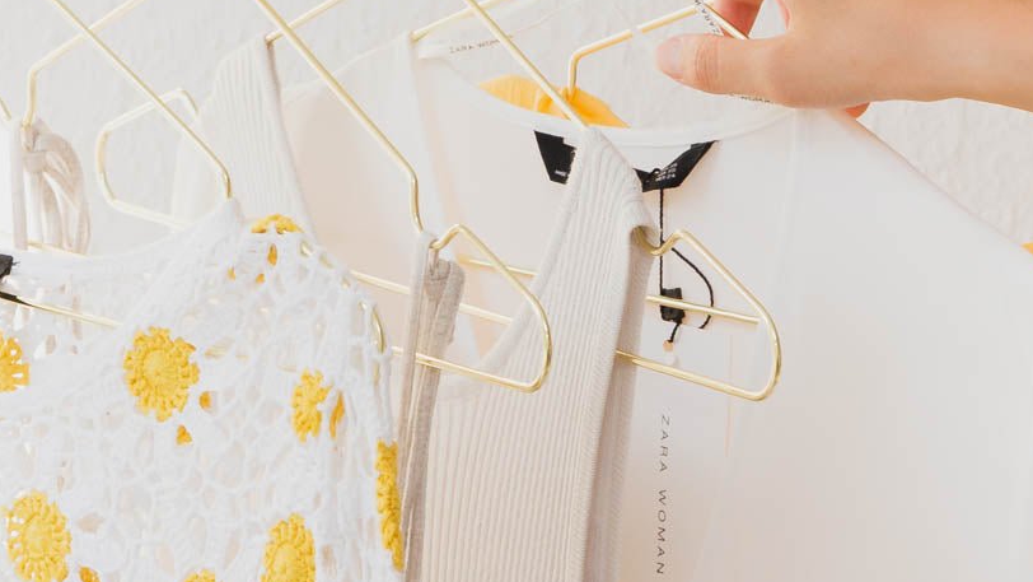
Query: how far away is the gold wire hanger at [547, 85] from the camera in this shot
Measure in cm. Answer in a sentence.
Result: The gold wire hanger at [547, 85] lies at roughly 82.6 cm from the camera.
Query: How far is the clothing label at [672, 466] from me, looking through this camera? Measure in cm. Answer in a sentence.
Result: The depth of the clothing label at [672, 466] is 94.7 cm.
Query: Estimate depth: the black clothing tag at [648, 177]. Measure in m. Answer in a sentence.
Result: From where the picture was taken, the black clothing tag at [648, 177] is about 0.920 m away.
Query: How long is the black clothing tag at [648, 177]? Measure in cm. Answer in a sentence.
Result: At its longest, the black clothing tag at [648, 177] measures roughly 5.8 cm.
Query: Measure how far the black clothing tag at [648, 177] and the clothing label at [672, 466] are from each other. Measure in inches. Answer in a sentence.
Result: The Euclidean distance from the black clothing tag at [648, 177] to the clothing label at [672, 466] measures 4.6 in.
